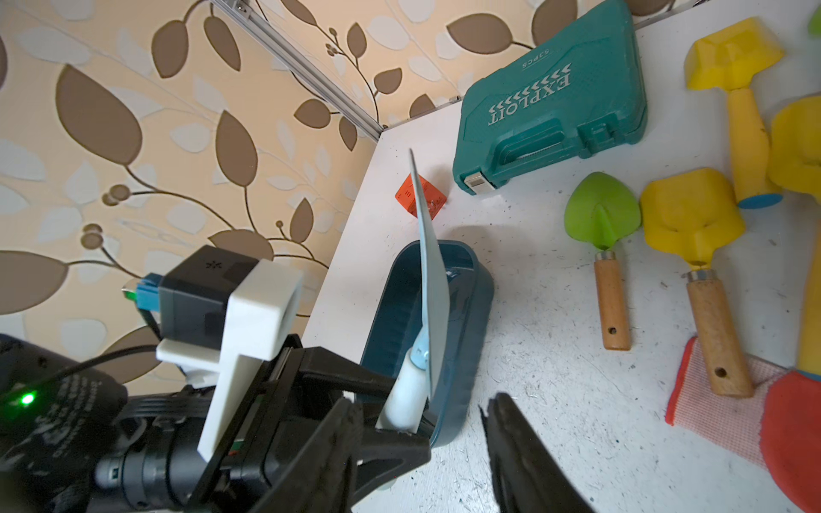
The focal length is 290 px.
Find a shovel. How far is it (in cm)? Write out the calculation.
Pixel: (694, 221)
Edge pixels: (679, 175), (739, 397)
Size in pixels = sqrt((739 - 679)**2 + (397 - 175)**2) = 230 px
Real size ~ 18.0 cm
Depth = focal length * real size / size in pixels = 290 * 18.0 / 230 = 22.7 cm
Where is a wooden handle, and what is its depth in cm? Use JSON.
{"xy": [725, 362], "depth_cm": 20.8}
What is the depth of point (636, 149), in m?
0.326
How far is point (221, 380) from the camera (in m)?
0.126
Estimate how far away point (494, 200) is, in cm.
44.0
